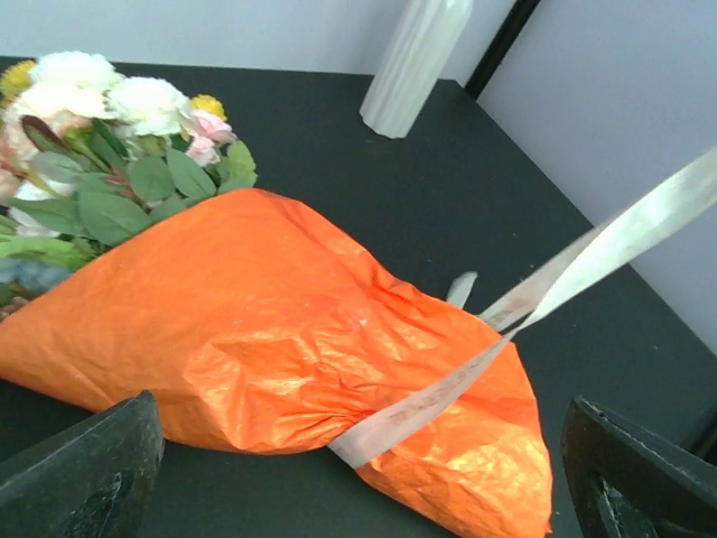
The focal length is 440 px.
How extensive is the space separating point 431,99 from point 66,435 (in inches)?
32.49

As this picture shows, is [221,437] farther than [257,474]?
No

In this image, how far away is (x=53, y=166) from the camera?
0.291m

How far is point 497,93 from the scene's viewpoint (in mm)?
903

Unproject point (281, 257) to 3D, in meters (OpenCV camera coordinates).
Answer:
(-0.060, -0.012, 0.337)

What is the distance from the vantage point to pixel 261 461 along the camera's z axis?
1.055 ft

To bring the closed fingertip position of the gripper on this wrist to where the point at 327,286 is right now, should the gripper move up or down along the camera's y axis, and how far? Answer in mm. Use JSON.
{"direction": "up", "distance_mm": 22}

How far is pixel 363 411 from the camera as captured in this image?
1.023 feet

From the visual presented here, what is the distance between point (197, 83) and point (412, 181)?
31.3cm

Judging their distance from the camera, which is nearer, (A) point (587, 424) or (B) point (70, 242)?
(A) point (587, 424)

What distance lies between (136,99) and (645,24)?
74.4 centimetres

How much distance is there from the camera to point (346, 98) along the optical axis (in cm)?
69.0

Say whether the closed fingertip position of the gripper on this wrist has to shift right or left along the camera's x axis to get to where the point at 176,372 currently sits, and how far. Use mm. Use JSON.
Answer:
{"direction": "left", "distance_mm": 113}

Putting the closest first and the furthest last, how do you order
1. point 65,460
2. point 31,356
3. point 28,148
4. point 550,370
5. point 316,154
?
point 65,460, point 31,356, point 28,148, point 550,370, point 316,154

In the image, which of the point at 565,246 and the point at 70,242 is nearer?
the point at 70,242

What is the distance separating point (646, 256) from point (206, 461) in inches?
29.78

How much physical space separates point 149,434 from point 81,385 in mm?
222

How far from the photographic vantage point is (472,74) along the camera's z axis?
90.7cm

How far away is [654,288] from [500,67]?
1.679ft

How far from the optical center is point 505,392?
35.2 centimetres

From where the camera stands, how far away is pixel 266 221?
34.6 cm

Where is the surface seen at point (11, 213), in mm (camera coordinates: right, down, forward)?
(-235, -40, 293)

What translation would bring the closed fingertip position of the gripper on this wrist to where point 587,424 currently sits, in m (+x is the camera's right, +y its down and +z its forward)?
(0.043, -0.004, -0.011)

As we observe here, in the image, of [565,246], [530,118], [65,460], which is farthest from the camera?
[530,118]

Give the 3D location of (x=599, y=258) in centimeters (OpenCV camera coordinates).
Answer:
(13.2, -0.8, 24.2)

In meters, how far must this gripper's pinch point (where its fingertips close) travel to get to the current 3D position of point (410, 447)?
0.220

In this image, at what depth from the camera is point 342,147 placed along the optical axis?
0.604m
